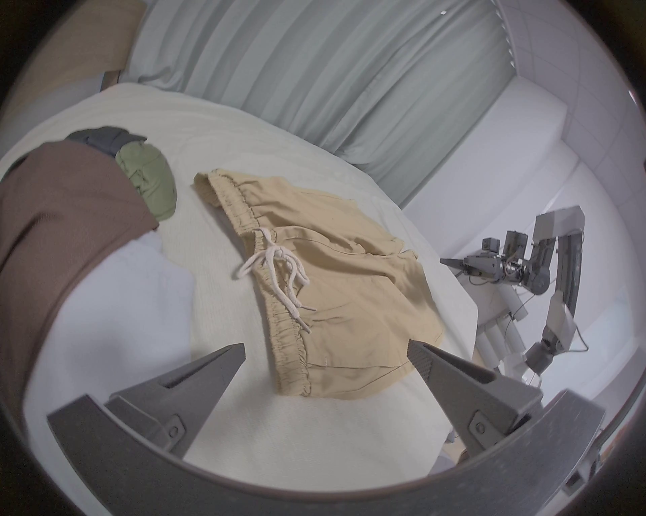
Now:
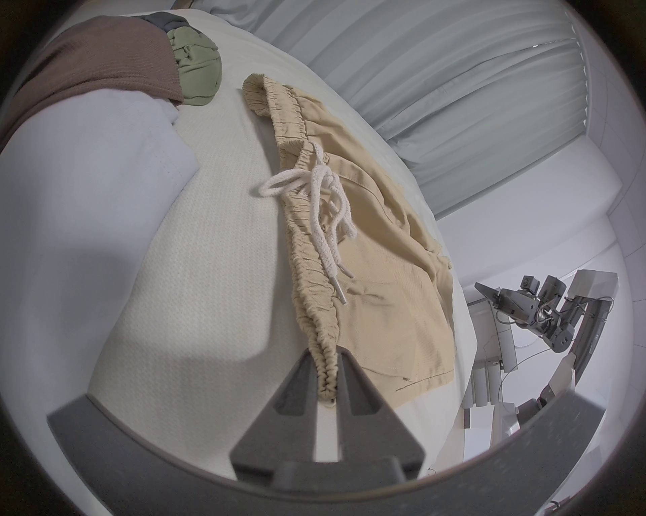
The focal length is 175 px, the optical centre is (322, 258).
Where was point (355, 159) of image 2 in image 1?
[296, 222]
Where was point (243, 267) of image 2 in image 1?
[245, 330]
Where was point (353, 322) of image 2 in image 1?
[324, 340]
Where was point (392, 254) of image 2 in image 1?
[349, 275]
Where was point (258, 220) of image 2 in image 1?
[244, 296]
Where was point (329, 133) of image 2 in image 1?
[271, 210]
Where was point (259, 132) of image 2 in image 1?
[221, 222]
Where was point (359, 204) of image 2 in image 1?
[310, 251]
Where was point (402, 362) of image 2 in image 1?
[375, 355]
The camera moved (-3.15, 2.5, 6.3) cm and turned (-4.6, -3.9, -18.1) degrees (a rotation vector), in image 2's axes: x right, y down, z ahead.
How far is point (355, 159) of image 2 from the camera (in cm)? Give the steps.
Match in image 1: (296, 222)
Lens distortion: too large to triangulate
Depth by eye ≈ 14.9 cm
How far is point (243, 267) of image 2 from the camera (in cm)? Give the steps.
Match in image 1: (245, 330)
Lens distortion: too large to triangulate
Depth by eye ≈ 9.1 cm
